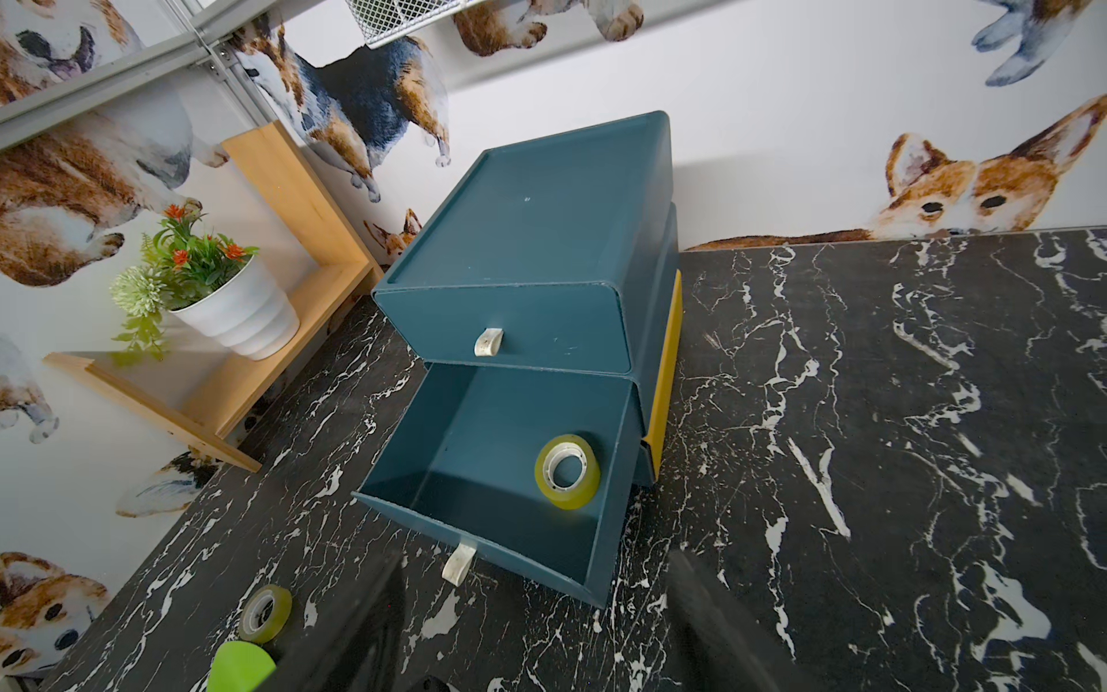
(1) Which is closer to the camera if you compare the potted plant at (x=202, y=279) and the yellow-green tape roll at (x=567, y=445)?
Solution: The yellow-green tape roll is closer.
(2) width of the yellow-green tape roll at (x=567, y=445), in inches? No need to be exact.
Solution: That'd be about 2 inches.
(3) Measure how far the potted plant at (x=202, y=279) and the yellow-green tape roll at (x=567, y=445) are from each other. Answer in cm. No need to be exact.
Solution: Around 56 centimetres, point to point.
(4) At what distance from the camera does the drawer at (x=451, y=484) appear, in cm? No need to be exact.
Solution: It's 34 centimetres away.
